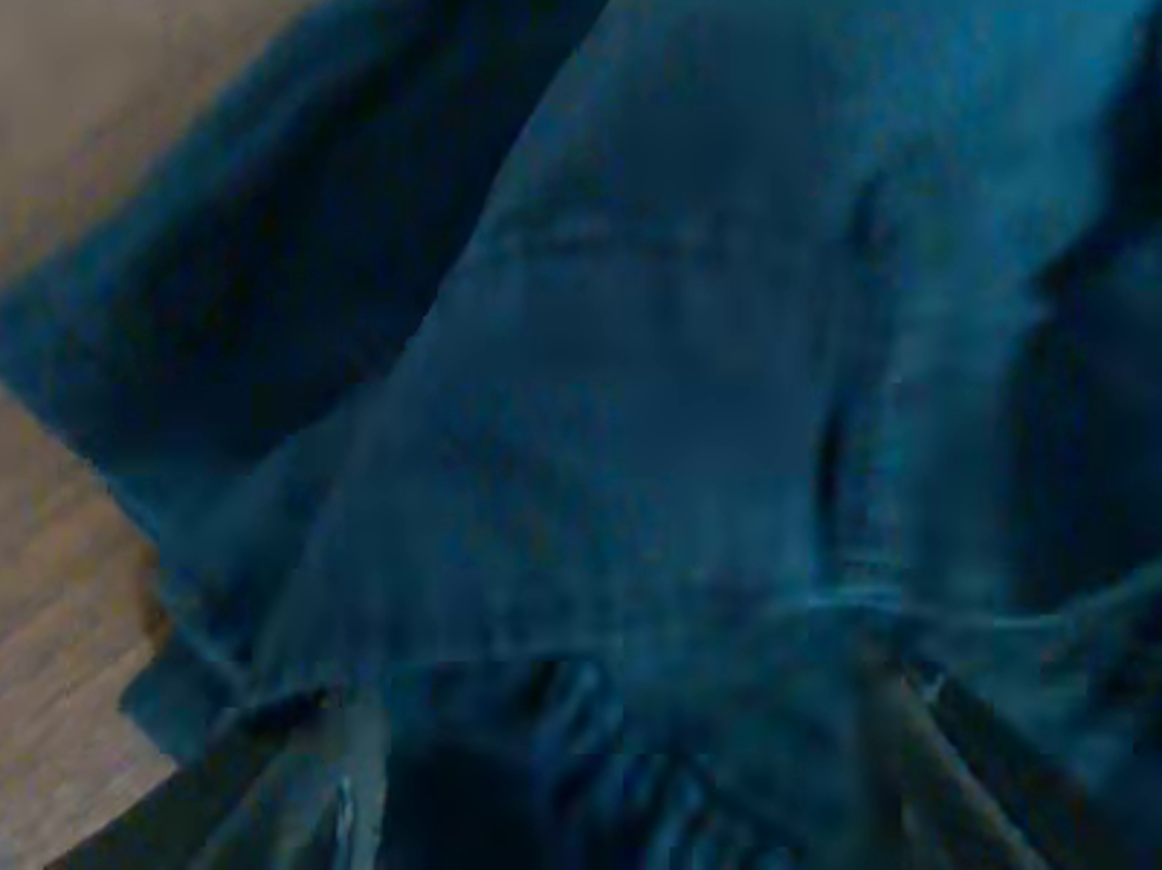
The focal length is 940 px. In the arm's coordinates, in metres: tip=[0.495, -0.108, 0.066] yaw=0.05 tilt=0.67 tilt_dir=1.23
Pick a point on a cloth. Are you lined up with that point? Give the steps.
Cloth: pixel (470, 416)
Going straight down, the gripper lands at: (502, 607)
Error right in the picture ~ -0.014 m
Error up in the picture ~ 0.029 m
Picture right, in the arm's axes = (cos(yaw), sin(yaw)) = (cos(0.05), sin(0.05)) = (0.999, 0.050)
Picture up, in the arm's axes = (-sin(yaw), cos(yaw)) = (-0.050, 0.999)
Move = error right * picture right + error up * picture up = -0.014 * (0.999, 0.050) + 0.029 * (-0.050, 0.999) = (-0.015, 0.028) m
Goal = tip + move = (0.495, -0.108) + (-0.015, 0.028) = (0.480, -0.080) m
Length of the move = sqrt((-0.015)**2 + 0.028**2) = 0.032 m
Lined up (within 0.02 m)? 0.032 >= 0.02, so no
